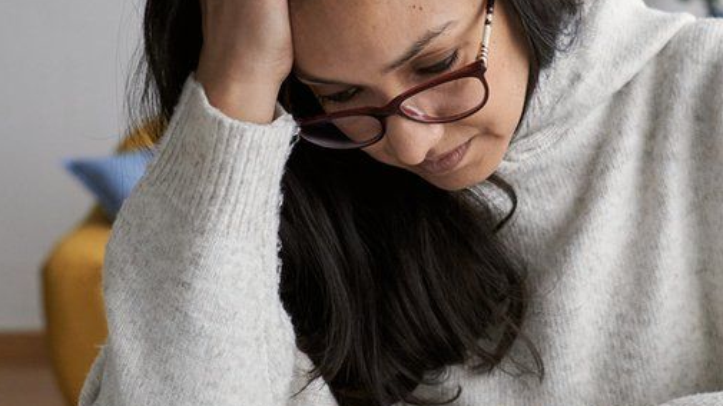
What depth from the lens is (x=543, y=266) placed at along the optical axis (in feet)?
4.36

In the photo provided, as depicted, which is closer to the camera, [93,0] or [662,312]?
[662,312]

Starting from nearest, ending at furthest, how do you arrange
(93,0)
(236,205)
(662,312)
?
(236,205) → (662,312) → (93,0)

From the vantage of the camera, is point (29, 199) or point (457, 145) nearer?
point (457, 145)

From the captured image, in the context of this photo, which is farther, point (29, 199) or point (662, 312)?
point (29, 199)

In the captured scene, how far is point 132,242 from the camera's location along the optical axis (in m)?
1.12

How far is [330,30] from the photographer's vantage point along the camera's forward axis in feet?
3.55

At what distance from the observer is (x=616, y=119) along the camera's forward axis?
1.31 m

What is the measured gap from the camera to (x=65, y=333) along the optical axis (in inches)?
112

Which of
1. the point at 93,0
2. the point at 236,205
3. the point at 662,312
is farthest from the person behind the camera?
the point at 93,0

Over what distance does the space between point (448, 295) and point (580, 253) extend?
0.44ft

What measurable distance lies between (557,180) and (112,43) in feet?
10.7

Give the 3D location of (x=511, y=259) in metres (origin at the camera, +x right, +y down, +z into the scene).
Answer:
(0.14, 0.05, 1.34)

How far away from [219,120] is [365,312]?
26cm

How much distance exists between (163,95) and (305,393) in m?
0.28

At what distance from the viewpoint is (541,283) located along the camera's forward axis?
132cm

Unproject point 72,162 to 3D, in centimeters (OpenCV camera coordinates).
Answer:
(-65, -9, 321)

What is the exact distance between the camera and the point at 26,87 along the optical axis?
175 inches

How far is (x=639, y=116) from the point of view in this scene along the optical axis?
4.29ft

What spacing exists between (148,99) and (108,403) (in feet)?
0.93

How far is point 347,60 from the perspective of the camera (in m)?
1.08

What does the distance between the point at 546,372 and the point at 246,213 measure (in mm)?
358

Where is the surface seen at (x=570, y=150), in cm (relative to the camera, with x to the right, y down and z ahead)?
(20, -5, 132)
